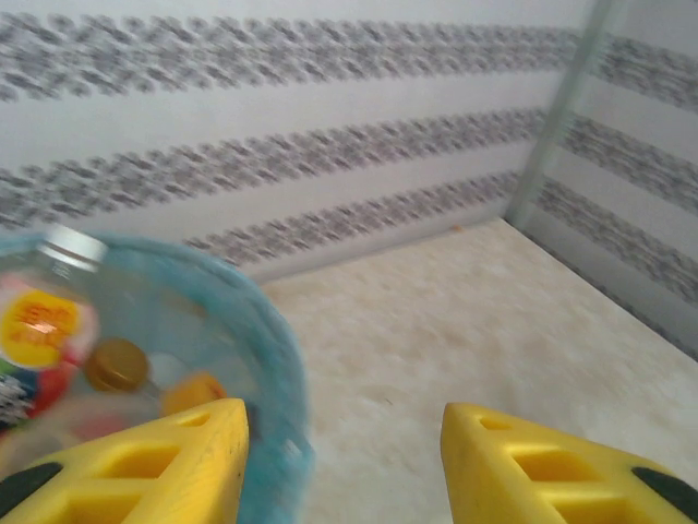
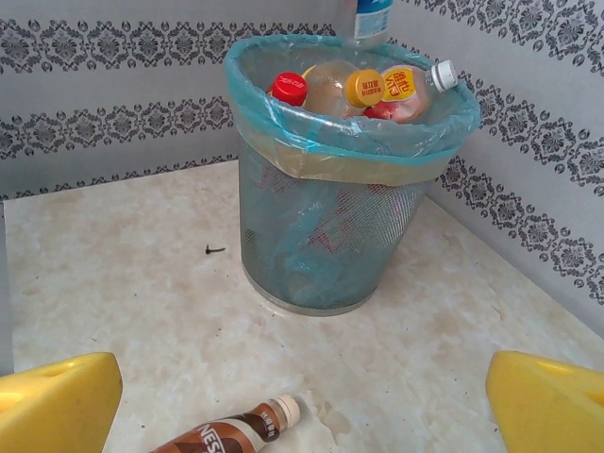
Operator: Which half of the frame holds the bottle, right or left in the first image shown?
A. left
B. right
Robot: A
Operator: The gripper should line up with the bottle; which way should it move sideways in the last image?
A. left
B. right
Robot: B
